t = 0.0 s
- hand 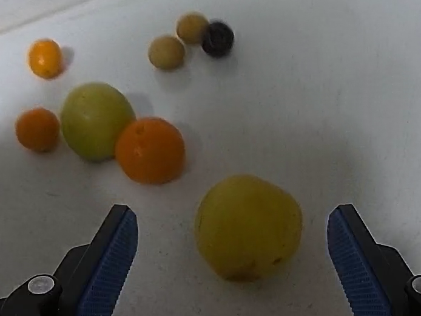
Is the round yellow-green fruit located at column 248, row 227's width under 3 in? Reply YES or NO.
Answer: YES
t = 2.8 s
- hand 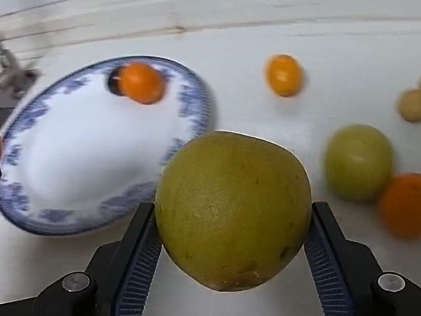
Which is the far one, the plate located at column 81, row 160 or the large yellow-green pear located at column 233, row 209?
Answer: the plate
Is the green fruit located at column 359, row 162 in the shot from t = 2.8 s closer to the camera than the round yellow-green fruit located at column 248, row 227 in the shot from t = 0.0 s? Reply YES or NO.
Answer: NO
